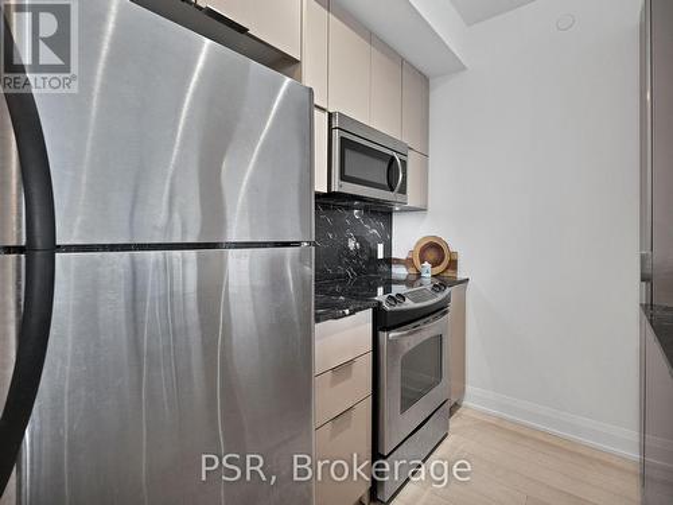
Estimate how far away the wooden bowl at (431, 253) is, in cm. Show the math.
Endpoints: (411, 255), (451, 255)
True size ≈ 32.2 cm
Size in pixels = 451 − 411 = 40 px
Focal length ≈ 340 px
Distance from the camera = focal length × true size / size in pixels = 340 × 32.2 / 40 = 273.7 cm
